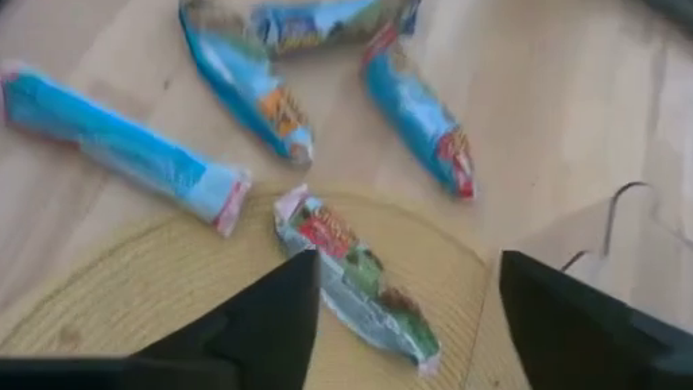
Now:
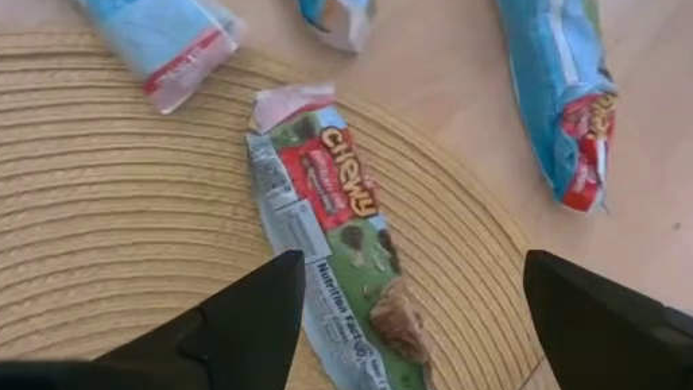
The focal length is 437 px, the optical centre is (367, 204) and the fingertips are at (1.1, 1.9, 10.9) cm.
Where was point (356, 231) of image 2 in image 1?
[352, 254]
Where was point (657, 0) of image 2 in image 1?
[463, 60]
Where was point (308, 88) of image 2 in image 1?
[294, 190]
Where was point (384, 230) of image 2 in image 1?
[366, 249]
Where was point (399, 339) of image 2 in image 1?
[398, 302]
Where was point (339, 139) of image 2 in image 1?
[323, 212]
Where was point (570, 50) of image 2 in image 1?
[425, 114]
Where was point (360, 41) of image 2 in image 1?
[312, 155]
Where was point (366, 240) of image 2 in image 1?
[359, 257]
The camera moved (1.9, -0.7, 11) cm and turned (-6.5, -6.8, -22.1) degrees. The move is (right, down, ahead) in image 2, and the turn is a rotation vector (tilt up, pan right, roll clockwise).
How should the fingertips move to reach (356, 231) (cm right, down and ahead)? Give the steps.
Same point in image 1: (352, 254)
Lens distortion: small
Corrected for the turn = (352, 254) rotated by (6.5, 6.8, 22.1) degrees = (394, 206)
Shift in x = 394 - 356 = 38 px
Pixels from centre = 394 - 367 = 27 px
Depth = (focal length × move right - pixels from centre × move ahead) / shift = (437 × 1.9 - 27 × 11) / 38 = (830.3 - 297) / 38 = 533.3 / 38 = 14.0 cm
Right of the camera = (x - centre x) × depth / focal length = (356 - 367) × 14.0 / 437 = -0.4 cm
Down from the camera = (y - centre y) × depth / focal length = (231 - 204) × 14.0 / 437 = 0.9 cm
Offset = (right, down, depth) - fingertips = (-0.4, 0.9, 14.0) - (1.1, 1.9, 10.9) = (-1.5, -1.0, 3.1) cm
If I closed now, would that point be between the fingertips? no
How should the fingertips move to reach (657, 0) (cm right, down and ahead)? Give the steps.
Same point in image 1: (463, 60)
Lens distortion: small
Corrected for the turn = (463, 60) rotated by (6.5, 6.8, 22.1) degrees = (585, 58)
Shift in x = 585 - 657 = -72 px
Pixels from centre = 585 - 367 = 218 px
Depth = (focal length × move right - pixels from centre × move ahead) / shift = (437 × 1.9 - 218 × 11) / (-72) = (830.3 - 2398) / (-72) = -1567.7 / (-72) = 21.8 cm
Right of the camera ≈ 14.7 cm
Down from the camera ≈ -10.3 cm
Offset = (right, down, depth) - fingertips = (14.7, -10.3, 21.8) - (1.1, 1.9, 10.9) = (13.6, -12.2, 10.9) cm
If I closed now, would that point be between the fingertips? no
